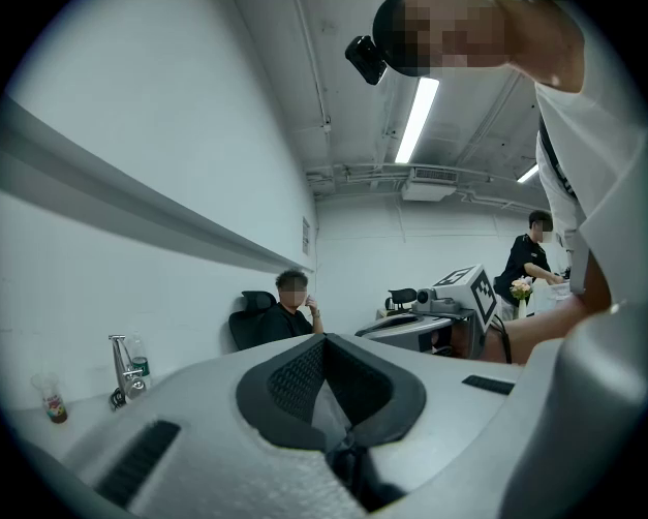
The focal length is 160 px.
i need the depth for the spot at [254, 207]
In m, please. Around 1.030 meters.
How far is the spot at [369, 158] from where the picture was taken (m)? Depth: 2.378 meters.
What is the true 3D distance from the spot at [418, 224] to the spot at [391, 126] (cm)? approx 196.4 centimeters
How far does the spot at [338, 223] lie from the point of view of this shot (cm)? It's 315.0 centimeters away.
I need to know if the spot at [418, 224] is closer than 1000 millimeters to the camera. no
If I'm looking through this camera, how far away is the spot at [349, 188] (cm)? 315.3 centimeters or so.
